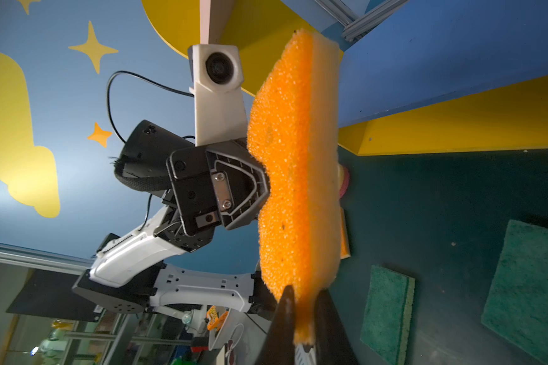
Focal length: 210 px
If a flash went off at the camera, which object would its light reach first, the orange-topped sponge near (291, 135) or the green sponge near (388, 312)?
The orange-topped sponge.

If the image were spun a whole turn in its own plane, would the orange-topped sponge near (291, 135) lie to the right or left of the green sponge near (388, 312)?
Left.

With two side-by-side cameras at this spot, which would have the smaller pixel offset between views: the green sponge near (388, 312) or the orange-topped sponge near (291, 135)?
The green sponge.

If the arm must stay on the far side of the green sponge near (388, 312) from the orange-topped sponge near (291, 135), which side of the green sponge near (388, 312) should it be on, right or left?
Right.

